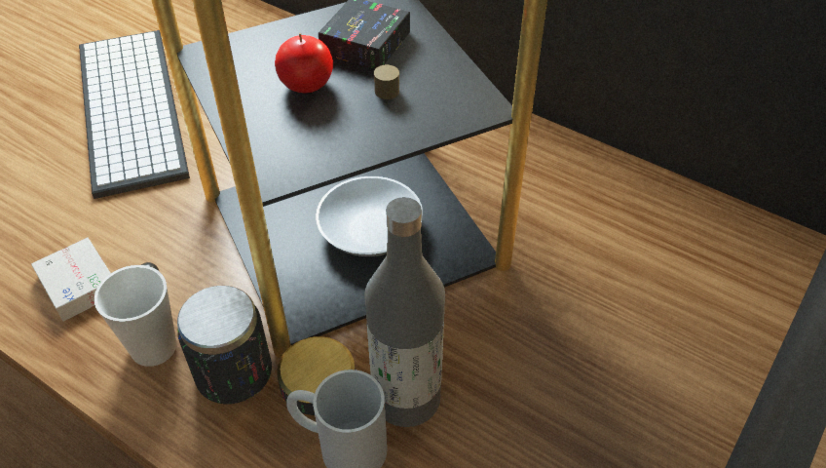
Q1. Find the distance between the mug @ (347, 410) and the camera.
[1] 16 inches [2] 34 inches [3] 8 inches
A1. 2

Q2. Find the distance between the bowl @ (359, 214) and the camera.
[1] 42 inches [2] 92 inches
A2. 1

Q3. Find the distance between the bottle @ (406, 321) and the camera.
[1] 29 inches [2] 55 inches
A3. 1

Q4. Find the distance between point (216, 218) and the camera.
[1] 78 inches [2] 43 inches [3] 24 inches
A4. 2

Q5. Find the distance between the cylinder @ (387, 82) and the camera.
[1] 156 inches [2] 335 inches [3] 72 inches [4] 34 inches
A5. 4

Q6. Find the distance between point (814, 120) and the camera.
[1] 20 inches [2] 73 inches [3] 38 inches [4] 11 inches
A6. 3

Q7. Give me the range from the camera to point (445, 228).
[1] 42 inches [2] 77 inches
A7. 1

Q8. Calculate the distance from the mug @ (347, 410) to the bottle @ (406, 321).
[1] 1 inch [2] 7 inches [3] 2 inches [4] 3 inches
A8. 2

